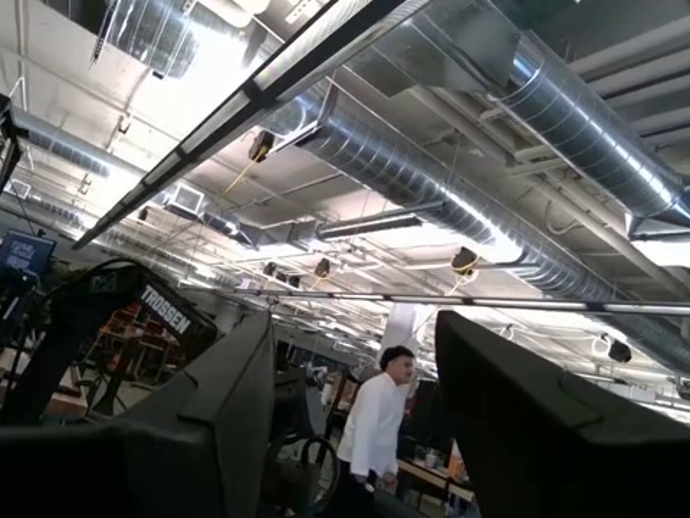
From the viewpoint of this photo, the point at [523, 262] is 143.6 in away.
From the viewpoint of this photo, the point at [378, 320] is 220.2 in away.
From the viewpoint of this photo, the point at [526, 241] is 138.4 in away.
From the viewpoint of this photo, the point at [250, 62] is 94.7 in away.
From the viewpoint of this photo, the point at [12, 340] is 68.5 in away.
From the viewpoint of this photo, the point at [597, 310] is 140.1 in away.
